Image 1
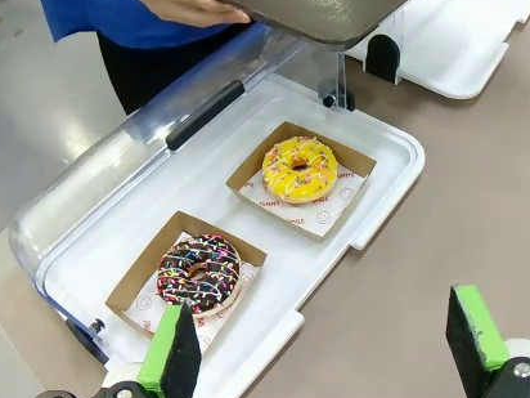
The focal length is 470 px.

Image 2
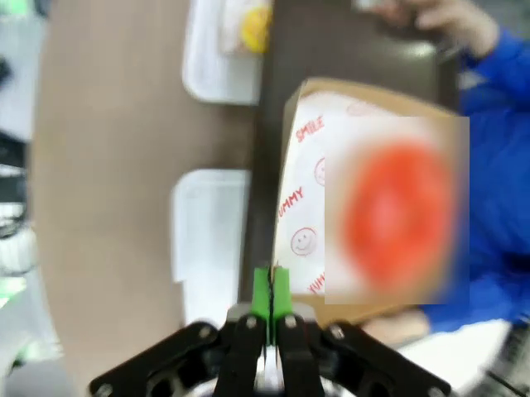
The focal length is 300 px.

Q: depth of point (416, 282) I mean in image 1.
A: 50.1 cm
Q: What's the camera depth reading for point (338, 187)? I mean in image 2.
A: 15.3 cm
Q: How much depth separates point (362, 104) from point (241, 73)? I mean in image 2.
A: 30.0 cm
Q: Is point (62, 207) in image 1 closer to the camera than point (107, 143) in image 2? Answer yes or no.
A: No
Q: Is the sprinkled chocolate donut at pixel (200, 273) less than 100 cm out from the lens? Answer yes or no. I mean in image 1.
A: Yes
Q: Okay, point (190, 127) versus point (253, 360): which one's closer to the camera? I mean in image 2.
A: Point (253, 360)
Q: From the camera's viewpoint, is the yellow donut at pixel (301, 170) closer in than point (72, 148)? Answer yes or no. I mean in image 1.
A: Yes
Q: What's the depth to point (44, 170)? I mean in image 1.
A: 183.2 cm
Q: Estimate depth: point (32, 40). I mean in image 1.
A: 246.1 cm
